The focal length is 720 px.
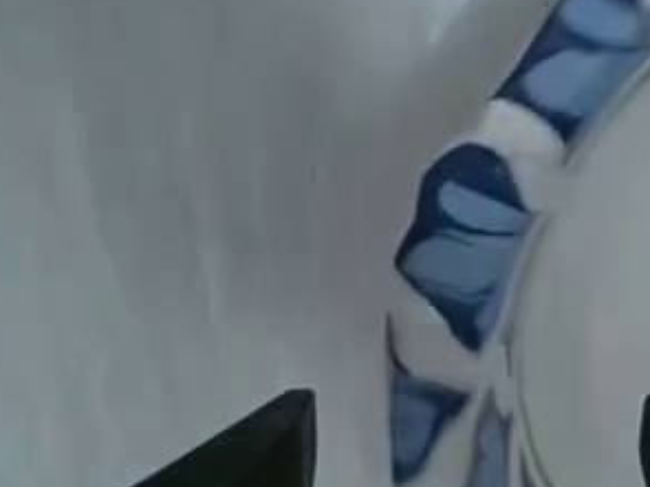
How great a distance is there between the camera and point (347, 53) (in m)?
0.106

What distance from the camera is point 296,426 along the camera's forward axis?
0.090m

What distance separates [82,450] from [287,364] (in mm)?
38

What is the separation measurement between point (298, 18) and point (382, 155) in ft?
0.075

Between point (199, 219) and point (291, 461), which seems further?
point (199, 219)

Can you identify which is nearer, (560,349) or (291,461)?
(291,461)

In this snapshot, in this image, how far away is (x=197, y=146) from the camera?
11.0 cm

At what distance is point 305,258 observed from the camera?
11.5 cm

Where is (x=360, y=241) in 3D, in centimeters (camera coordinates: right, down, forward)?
(0.6, 0.0, 11.5)

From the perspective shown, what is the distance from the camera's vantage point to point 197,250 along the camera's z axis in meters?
0.114

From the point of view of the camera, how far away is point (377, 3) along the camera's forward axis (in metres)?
0.104

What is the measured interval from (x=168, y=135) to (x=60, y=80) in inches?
0.63

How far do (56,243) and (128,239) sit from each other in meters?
0.011

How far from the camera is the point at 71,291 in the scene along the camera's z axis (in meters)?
0.116

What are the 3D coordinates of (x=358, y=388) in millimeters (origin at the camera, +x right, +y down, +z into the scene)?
(6, 25, 122)

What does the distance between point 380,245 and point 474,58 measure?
0.032m

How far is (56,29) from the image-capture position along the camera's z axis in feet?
0.345

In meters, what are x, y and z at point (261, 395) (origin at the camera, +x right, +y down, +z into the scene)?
(-0.011, 0.026, 0.122)

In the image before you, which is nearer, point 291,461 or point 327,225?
point 291,461

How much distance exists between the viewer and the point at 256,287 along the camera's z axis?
11.6 cm

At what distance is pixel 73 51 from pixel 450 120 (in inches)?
2.16
